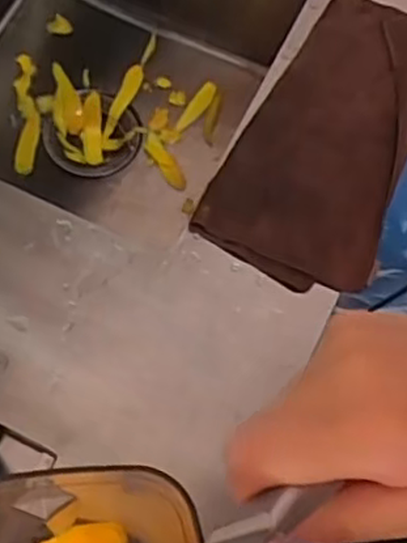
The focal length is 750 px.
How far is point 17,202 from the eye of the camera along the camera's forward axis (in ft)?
2.029

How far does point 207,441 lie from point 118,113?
1.480ft

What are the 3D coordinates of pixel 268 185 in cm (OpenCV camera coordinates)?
(5.5, -7.3, 64.9)

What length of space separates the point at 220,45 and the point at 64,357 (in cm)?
49.0

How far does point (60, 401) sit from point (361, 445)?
1.219 feet

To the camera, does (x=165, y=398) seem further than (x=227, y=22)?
No

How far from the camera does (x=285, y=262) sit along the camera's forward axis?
2.046 feet

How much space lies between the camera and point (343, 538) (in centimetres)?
25.0

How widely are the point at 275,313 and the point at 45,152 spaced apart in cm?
38.1

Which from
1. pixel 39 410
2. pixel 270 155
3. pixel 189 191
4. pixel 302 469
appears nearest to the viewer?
pixel 302 469

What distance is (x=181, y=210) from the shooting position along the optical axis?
0.834 meters

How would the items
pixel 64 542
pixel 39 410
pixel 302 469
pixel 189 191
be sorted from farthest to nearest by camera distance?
pixel 189 191 → pixel 39 410 → pixel 64 542 → pixel 302 469

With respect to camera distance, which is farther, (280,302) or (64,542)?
(280,302)

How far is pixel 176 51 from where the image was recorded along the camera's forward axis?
0.914 meters

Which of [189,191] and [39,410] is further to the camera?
[189,191]

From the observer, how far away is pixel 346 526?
24.8cm

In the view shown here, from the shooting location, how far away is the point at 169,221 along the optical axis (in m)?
0.828

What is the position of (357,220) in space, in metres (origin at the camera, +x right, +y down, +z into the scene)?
(0.128, -0.042, 0.646)

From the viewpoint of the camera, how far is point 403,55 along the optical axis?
71.1 centimetres

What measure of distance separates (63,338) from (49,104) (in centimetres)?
39.3

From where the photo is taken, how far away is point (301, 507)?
0.233 meters

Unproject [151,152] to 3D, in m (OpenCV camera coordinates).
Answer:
(-0.060, -0.135, 0.857)

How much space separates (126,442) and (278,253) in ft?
0.652
